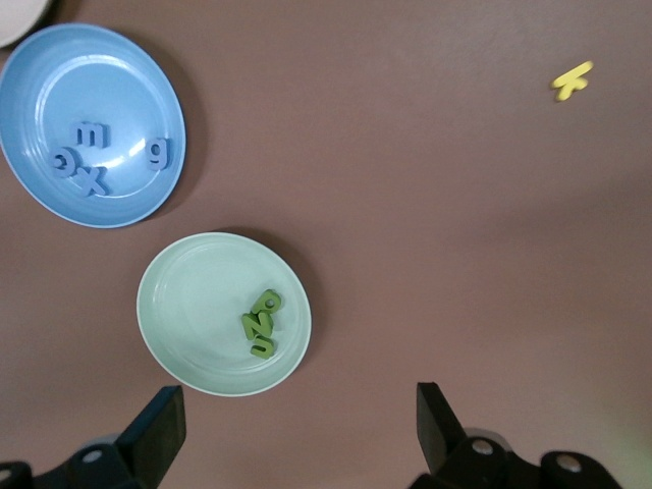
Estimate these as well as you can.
Query: Is the surface at [111, 319] set back farther from the camera than the surface at [318, 43]? Format: JSON
Result: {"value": true}
Query: distance from camera to the surface at [404, 442]? In cm, please. Format: JSON
Result: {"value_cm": 49.3}
Query: What distance is the surface at [611, 438] from the camera at? In cm, please. Format: JSON
Result: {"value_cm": 47.2}
Query: Based on this photo, what's the distance between the surface at [111, 319] and the surface at [611, 438]? In cm, please. Format: JSON
Result: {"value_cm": 62.3}
